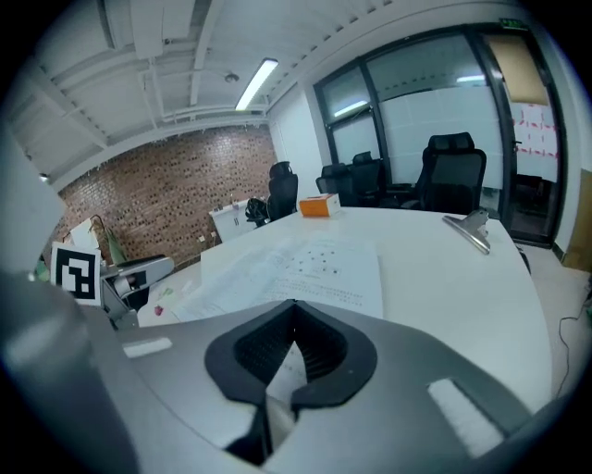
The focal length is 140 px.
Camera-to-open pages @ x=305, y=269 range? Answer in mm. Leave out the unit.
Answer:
244
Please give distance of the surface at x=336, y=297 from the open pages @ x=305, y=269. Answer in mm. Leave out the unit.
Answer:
84
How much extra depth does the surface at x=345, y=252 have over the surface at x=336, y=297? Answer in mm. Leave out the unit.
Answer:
97
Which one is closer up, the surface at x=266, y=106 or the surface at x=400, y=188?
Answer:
surface at x=400, y=188
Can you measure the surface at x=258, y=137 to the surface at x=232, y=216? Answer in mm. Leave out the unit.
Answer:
1888
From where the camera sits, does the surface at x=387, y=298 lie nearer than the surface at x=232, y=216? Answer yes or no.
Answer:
Yes.
